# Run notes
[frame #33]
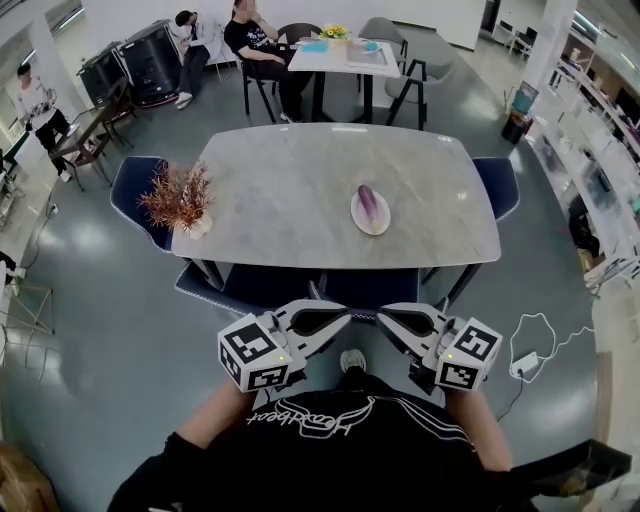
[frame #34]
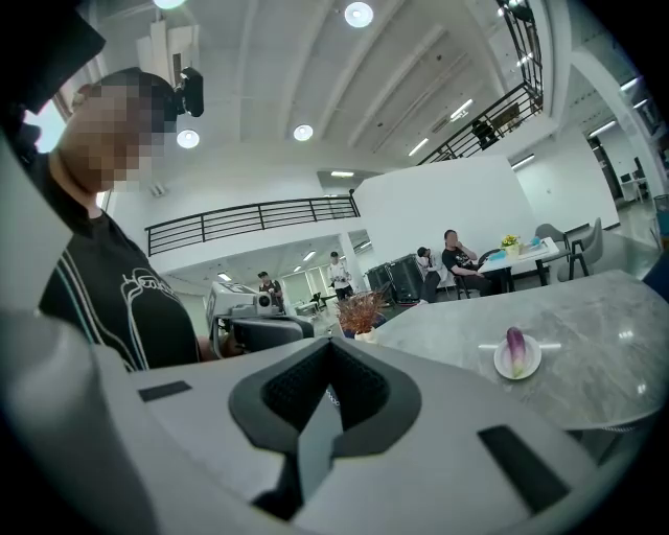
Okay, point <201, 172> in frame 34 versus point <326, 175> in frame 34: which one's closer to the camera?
point <201, 172> in frame 34

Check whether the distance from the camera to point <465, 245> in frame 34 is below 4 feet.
no

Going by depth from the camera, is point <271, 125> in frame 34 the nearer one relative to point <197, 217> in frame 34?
no

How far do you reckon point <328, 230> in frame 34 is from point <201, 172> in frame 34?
about 14.5 feet

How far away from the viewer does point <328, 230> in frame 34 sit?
about 15.2 feet

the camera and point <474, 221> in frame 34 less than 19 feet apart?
yes

